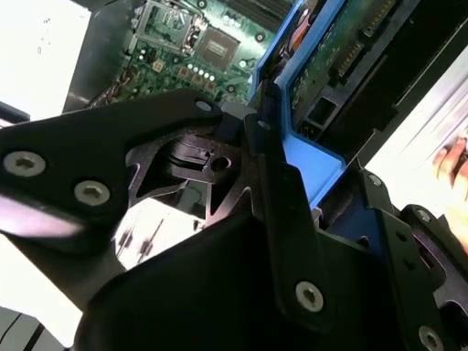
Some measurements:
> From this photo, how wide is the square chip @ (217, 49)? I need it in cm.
Somewhere near 4.2 cm.
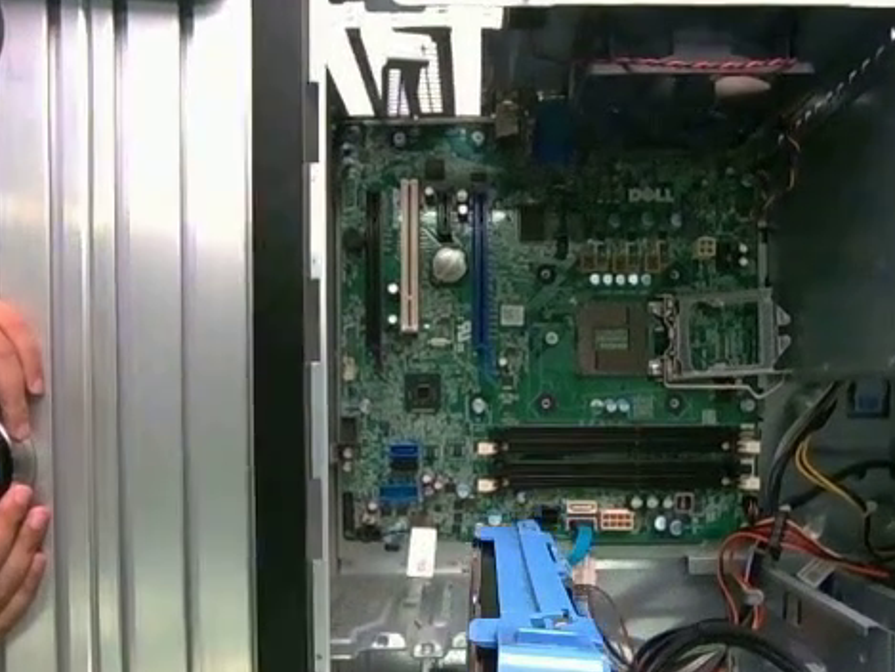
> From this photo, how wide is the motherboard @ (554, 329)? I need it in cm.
Somewhere near 24.7 cm.
